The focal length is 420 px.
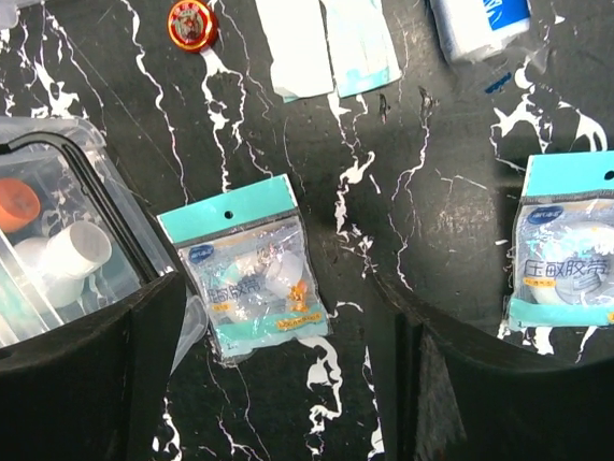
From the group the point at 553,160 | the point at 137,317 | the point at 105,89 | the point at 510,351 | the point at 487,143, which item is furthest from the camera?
the point at 105,89

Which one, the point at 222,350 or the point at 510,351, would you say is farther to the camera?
the point at 222,350

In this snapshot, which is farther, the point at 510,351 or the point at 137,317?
the point at 137,317

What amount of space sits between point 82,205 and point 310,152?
14.9 centimetres

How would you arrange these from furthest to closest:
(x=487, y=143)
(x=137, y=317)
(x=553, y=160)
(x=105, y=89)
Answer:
1. (x=105, y=89)
2. (x=487, y=143)
3. (x=553, y=160)
4. (x=137, y=317)

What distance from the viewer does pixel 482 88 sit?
0.209 meters

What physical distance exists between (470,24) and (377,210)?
3.87 inches

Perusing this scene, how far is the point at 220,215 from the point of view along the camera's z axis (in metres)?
0.240

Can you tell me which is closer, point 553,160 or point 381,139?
point 553,160

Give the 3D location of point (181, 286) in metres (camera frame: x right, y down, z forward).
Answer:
(-0.042, 0.019, 0.140)

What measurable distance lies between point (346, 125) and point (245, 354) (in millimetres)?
152

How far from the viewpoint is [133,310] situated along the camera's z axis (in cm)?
10.0

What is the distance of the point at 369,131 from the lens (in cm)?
22.3

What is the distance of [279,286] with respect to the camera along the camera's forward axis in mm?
246

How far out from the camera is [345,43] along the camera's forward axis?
8.19 inches

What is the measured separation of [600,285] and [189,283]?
22.4 centimetres

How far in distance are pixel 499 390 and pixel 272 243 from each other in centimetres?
19.4

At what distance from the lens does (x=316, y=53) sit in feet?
0.692

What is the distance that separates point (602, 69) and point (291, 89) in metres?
0.147

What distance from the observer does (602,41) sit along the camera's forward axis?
0.197m

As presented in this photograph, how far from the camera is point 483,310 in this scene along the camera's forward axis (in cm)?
24.0

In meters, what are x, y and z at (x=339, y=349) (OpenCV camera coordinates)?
(0.020, 0.073, 0.260)

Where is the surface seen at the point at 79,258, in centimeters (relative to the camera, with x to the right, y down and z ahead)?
(-12.5, 1.5, 22.8)
